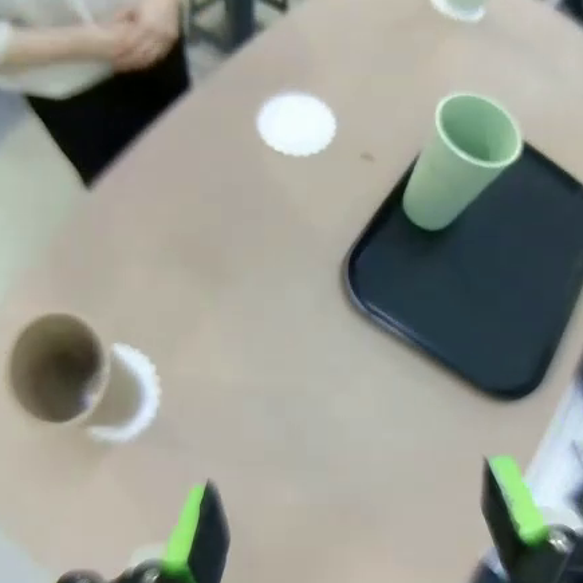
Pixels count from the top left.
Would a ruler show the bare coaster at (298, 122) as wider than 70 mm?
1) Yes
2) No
1)
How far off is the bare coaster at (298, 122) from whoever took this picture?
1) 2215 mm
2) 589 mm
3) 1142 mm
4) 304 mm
2)
